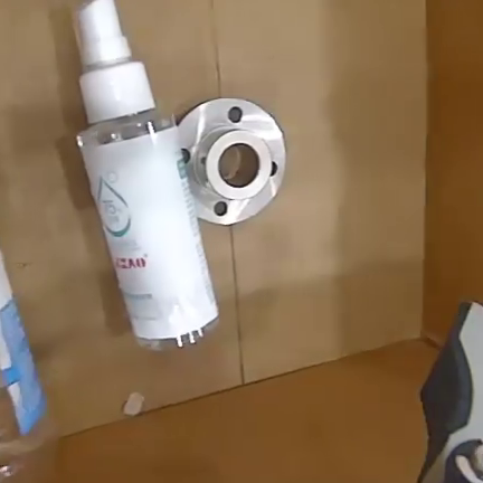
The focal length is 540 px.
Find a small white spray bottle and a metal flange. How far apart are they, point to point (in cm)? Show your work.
Small white spray bottle: pixel (141, 202), depth ≈ 20.6 cm
Metal flange: pixel (234, 162), depth ≈ 24.3 cm
Offset in the image plane ≈ 4.6 cm
Depth offset = 24.3 - 20.6 = 3.7 cm
Total distance = √(offset in the image plane² + depth offset²) = √(4.6² + 3.7²) = 5.9 cm
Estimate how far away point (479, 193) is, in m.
0.25
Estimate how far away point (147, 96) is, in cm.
20.7
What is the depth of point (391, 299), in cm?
29.6
